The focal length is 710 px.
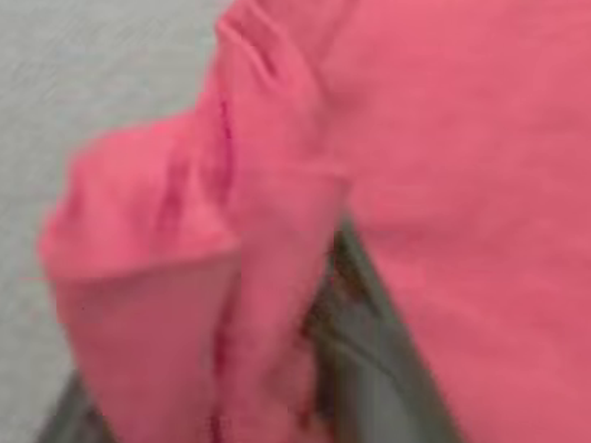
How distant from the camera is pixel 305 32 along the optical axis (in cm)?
13.7

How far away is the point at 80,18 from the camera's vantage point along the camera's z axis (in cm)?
23.8

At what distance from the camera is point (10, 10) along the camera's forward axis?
24.5 centimetres

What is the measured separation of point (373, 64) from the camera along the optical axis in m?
0.141

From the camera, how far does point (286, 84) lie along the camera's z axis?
129mm

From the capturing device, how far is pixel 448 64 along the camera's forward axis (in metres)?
0.140

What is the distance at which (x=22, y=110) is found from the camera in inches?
8.08

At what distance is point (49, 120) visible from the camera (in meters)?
0.202

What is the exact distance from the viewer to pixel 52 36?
0.759ft
